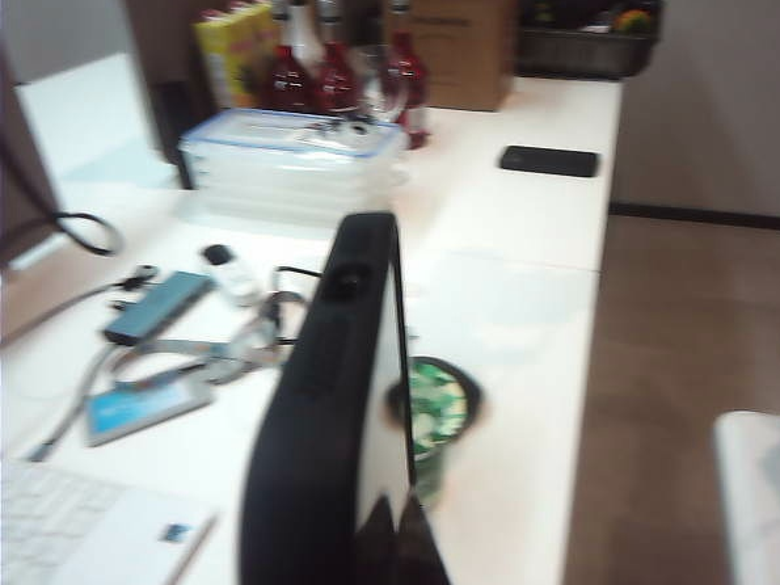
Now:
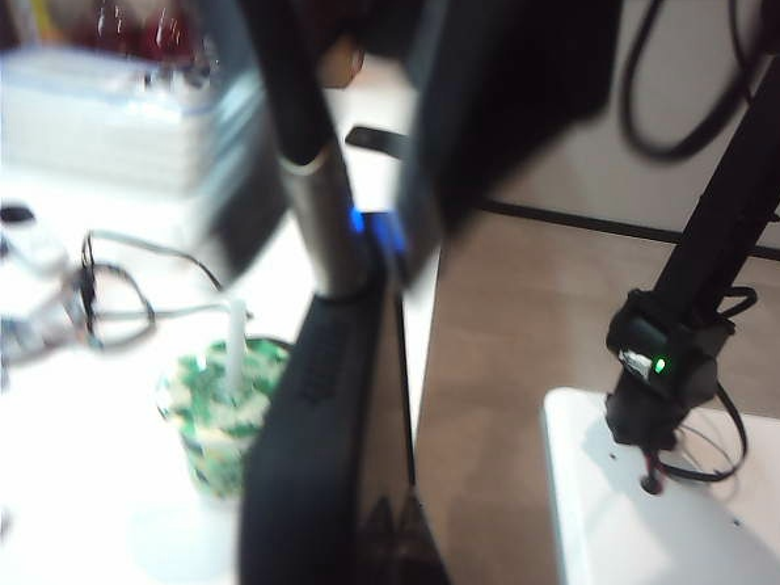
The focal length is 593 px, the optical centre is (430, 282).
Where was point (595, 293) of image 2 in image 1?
[777, 300]
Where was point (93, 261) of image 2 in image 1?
[280, 292]
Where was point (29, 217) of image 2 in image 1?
[230, 255]
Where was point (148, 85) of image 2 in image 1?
[321, 135]
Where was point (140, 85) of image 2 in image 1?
[315, 136]
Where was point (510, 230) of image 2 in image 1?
[673, 235]
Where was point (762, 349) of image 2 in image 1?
out of view
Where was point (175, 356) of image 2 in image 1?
hidden
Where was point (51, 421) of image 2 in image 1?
[252, 433]
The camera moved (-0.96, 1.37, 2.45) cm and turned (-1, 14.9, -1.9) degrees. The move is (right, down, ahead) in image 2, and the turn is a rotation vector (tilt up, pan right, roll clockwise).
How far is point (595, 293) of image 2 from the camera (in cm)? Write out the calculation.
Same point in image 1: (777, 300)
Lens distortion: small
With the camera's turn undone = (777, 300) rotated by (1, -14.9, 1.9) degrees = (593, 296)
Disparity in y = 296 - 293 = 3 px, too small to triangulate
Depth ≈ 215.1 cm
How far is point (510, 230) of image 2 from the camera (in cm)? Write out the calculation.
Same point in image 1: (673, 235)
Lens distortion: small
With the camera's turn undone = (673, 235) rotated by (1, -14.9, 1.9) degrees = (509, 233)
Disparity in y = 233 - 230 = 3 px, too small to triangulate
Depth ≈ 245.8 cm
